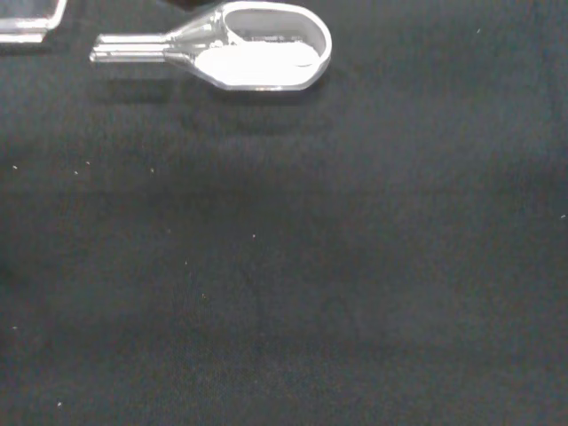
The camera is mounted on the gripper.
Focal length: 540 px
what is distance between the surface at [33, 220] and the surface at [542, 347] 7.7 in
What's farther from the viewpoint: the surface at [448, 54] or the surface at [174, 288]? That would be the surface at [448, 54].
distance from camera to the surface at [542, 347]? Roughly 7.4 in from the viewpoint.
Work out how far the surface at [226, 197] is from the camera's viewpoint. 8.6 in or so.
